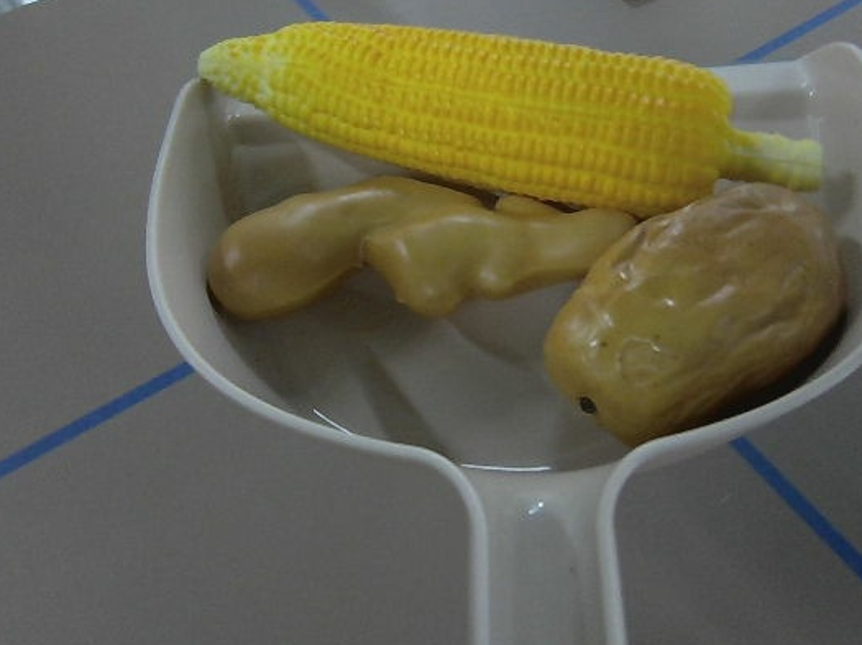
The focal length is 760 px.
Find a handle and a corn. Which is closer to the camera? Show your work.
Handle: pixel (547, 596), depth ~ 13.8 cm
Corn: pixel (508, 114), depth ~ 22.3 cm
Depths: 13.8 < 22.3
Closer to the camera: handle
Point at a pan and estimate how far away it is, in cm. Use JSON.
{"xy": [452, 393], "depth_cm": 22.8}
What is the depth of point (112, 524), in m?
0.365
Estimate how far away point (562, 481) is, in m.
0.147
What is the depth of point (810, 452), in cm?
38.5
